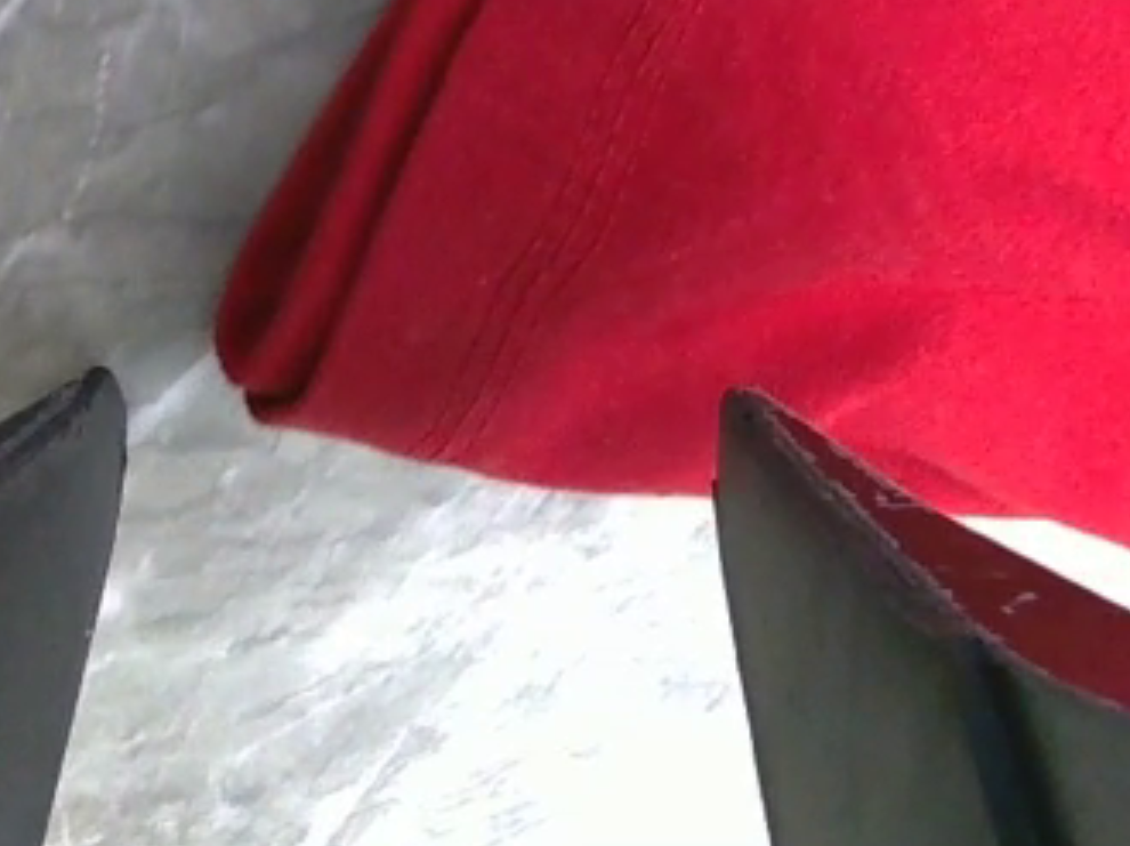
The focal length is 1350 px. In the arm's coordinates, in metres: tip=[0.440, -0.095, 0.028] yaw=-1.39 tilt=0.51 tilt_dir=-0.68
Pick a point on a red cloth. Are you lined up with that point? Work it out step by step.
Red cloth: at (977, 15)
Where the gripper would land: (383, 363)
Gap right in the picture ≈ 0.080 m
Gap up in the picture ≈ 0.031 m
Picture right, in the arm's axes = (cos(yaw), sin(yaw)) = (cos(-1.39), sin(-1.39)) = (0.180, -0.984)
Picture up, in the arm's axes = (-sin(yaw), cos(yaw)) = (0.984, 0.180)
Move = gap right × picture right + gap up × picture up = 0.080 × (0.180, -0.984) + 0.031 × (0.984, 0.180) = (0.045, -0.073) m
Target = tip + move = (0.440, -0.095) + (0.045, -0.073) = (0.485, -0.168) m
Length of the move = √(0.045² + (-0.073)²) = 0.086 m
Lined up (within 0.02 m)? 0.086 ≥ 0.02, so no
